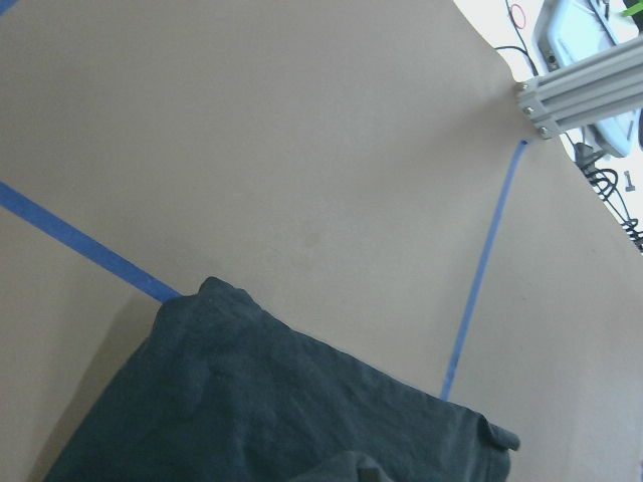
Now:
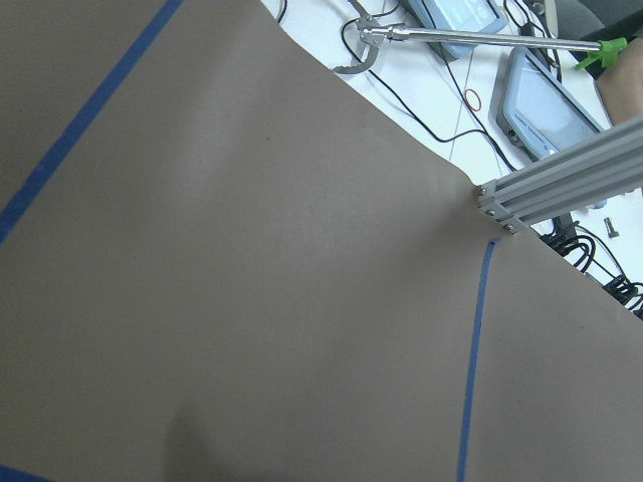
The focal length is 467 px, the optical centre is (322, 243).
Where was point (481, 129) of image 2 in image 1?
[522, 47]
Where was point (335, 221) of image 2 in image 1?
[376, 74]
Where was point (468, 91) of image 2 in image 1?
[515, 6]
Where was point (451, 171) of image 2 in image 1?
[496, 60]
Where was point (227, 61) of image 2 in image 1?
out of view
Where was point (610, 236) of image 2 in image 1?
[627, 190]
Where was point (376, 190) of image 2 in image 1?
[420, 56]
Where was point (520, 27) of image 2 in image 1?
out of view
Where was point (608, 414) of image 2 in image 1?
[602, 334]
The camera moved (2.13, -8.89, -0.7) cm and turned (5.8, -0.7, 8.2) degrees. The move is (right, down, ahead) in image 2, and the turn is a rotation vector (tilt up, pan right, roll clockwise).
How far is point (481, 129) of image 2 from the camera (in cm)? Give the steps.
Same point in image 1: (522, 47)
Lens distortion: small
With the camera's turn undone = (522, 47) rotated by (-5.8, 0.7, -8.2) degrees = (495, 74)
Parallax in y = 74 - 129 = -55 px
Pixels from centre = 74 - 243 = -169 px
Depth = (focal length * move down - pixels from centre * move ahead) / parallax = (467 * (-8.89) - (-169) * (-0.7)) / (-55) = (-4151.63 - 118.3) / (-55) = -4269.93 / (-55) = 77.6 cm
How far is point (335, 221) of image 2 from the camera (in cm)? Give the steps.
Same point in image 1: (376, 74)
Lens distortion: small
With the camera's turn undone = (376, 74) rotated by (-5.8, 0.7, -8.2) degrees = (359, 119)
Parallax in y = 119 - 221 = -102 px
Pixels from centre = 119 - 243 = -124 px
Depth = (focal length * move down - pixels from centre * move ahead) / parallax = (467 * (-8.89) - (-124) * (-0.7)) / (-102) = (-4151.63 - 86.8) / (-102) = -4238.43 / (-102) = 41.6 cm
